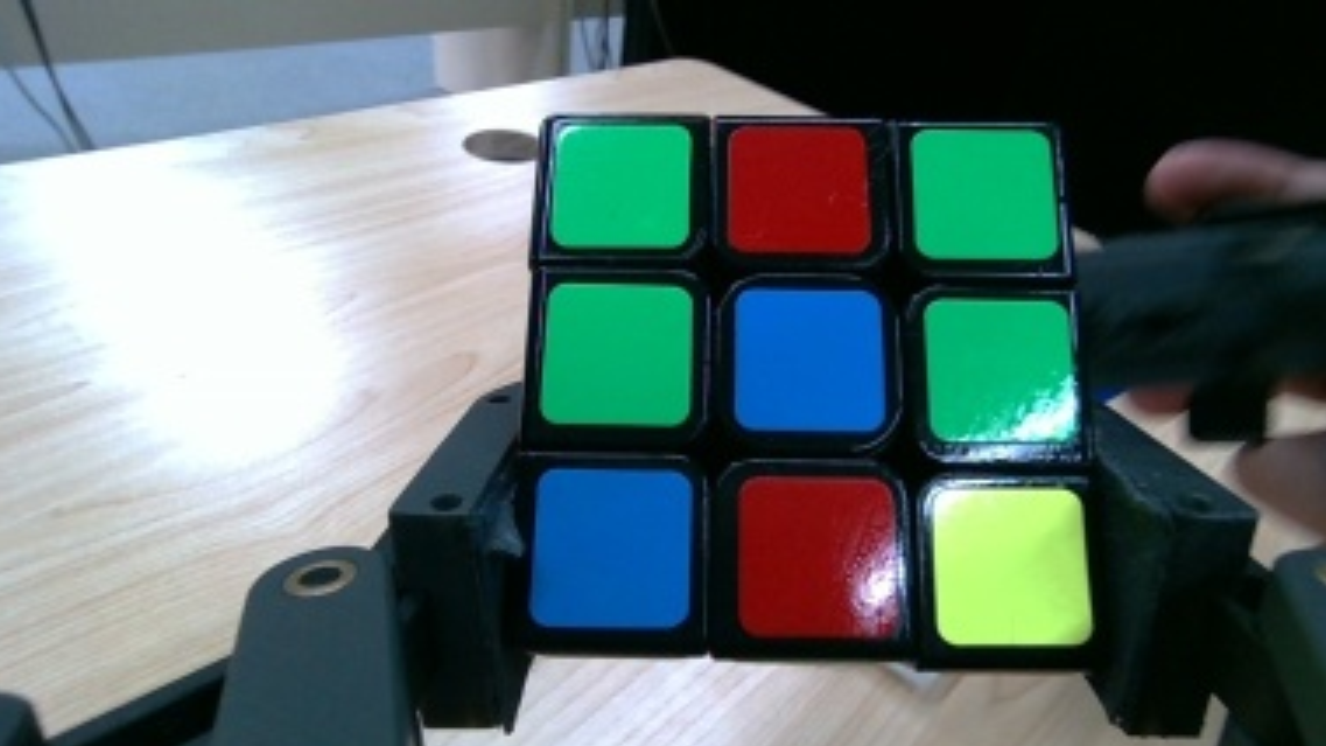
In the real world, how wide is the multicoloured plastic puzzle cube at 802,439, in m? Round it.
0.06 m
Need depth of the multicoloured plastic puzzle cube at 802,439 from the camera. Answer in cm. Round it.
8 cm
